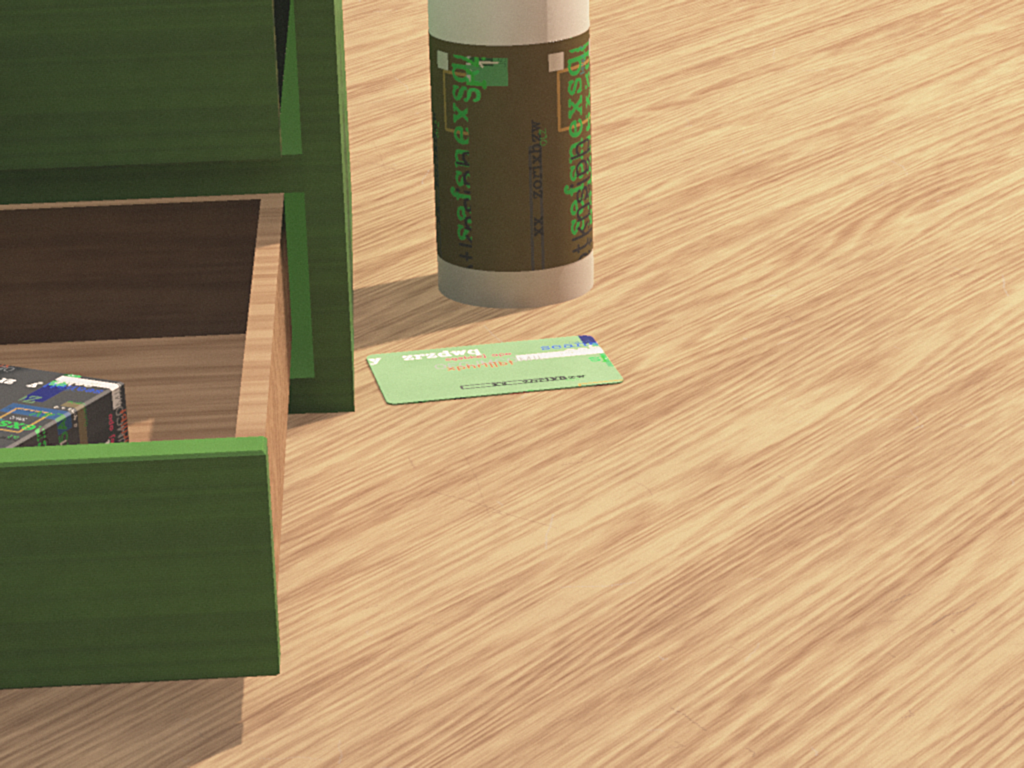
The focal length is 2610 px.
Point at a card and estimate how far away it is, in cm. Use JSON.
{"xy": [492, 370], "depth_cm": 94.8}
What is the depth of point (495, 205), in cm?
100.3
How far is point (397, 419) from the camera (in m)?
0.905
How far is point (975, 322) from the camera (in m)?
0.986
